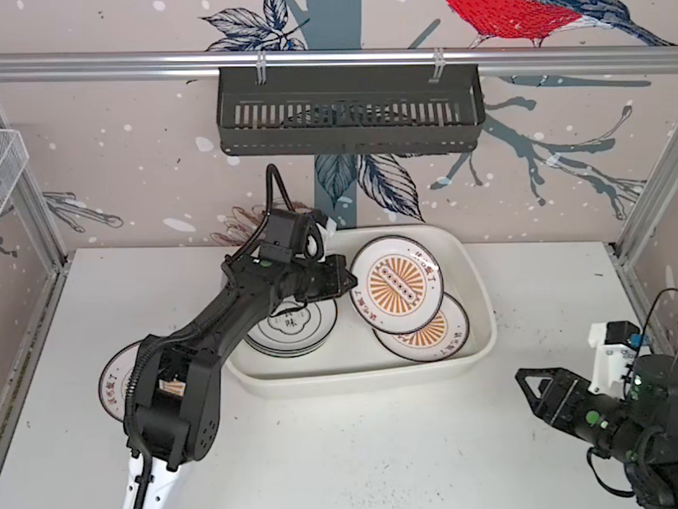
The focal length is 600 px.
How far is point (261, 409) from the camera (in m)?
0.99
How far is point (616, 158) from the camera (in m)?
1.08
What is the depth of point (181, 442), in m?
0.65
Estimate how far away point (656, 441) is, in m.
0.58
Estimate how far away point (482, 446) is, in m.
0.96
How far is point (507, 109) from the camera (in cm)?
103.6
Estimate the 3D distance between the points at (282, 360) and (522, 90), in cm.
61.9
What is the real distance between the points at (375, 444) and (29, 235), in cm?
79.7
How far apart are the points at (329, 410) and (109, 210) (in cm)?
60.8
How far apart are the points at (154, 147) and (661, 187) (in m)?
0.95
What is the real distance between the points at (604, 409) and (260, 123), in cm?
63.7
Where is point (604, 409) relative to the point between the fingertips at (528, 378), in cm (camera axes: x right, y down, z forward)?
4.0, 1.9, -12.2
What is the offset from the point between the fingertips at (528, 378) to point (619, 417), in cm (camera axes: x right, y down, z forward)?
5.0, 2.5, -13.4
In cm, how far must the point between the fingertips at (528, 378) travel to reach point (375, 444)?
28.3
